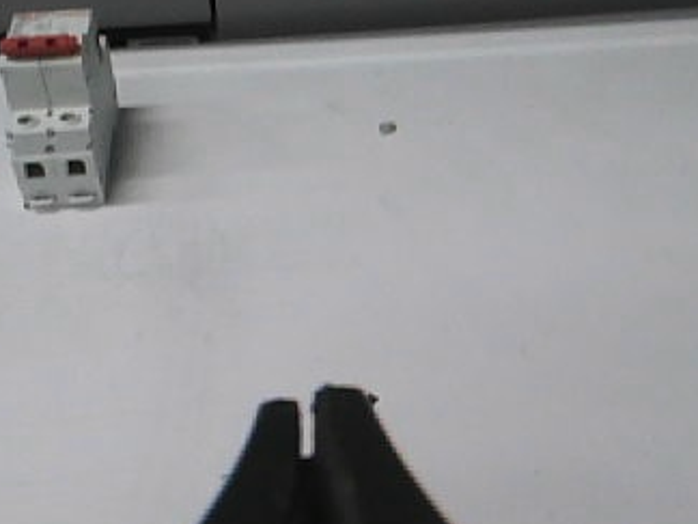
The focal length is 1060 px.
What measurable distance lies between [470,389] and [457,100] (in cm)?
18.5

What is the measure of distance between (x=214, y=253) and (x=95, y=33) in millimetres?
115

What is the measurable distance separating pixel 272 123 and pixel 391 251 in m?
0.108

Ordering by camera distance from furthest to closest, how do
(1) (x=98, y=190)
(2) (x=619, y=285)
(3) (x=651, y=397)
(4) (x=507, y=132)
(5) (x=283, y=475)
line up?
(4) (x=507, y=132) → (1) (x=98, y=190) → (2) (x=619, y=285) → (3) (x=651, y=397) → (5) (x=283, y=475)

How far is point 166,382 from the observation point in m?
0.386

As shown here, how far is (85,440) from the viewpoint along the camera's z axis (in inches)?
14.39

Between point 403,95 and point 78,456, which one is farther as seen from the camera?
point 403,95

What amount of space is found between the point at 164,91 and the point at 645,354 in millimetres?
271

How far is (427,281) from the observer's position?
1.388 ft

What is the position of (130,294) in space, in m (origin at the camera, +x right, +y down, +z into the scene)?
(-0.087, 0.013, 0.421)

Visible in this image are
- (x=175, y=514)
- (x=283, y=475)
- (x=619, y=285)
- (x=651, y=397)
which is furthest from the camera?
(x=619, y=285)

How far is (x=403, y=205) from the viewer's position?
1.507 feet

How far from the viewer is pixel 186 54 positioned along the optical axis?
0.556 meters

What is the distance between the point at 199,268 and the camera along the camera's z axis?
1.415ft

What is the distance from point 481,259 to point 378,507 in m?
0.348

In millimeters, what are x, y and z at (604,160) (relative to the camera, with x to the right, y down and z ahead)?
(114, -46, 480)

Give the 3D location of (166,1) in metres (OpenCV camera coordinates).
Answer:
(-0.096, -0.138, 0.550)

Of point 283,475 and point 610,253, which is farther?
point 610,253

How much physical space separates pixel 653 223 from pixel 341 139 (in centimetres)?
14.5

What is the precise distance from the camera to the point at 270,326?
1.330 ft

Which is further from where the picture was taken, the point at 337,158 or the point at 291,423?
the point at 337,158

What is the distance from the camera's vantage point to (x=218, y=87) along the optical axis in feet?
1.747

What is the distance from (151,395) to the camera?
381 millimetres
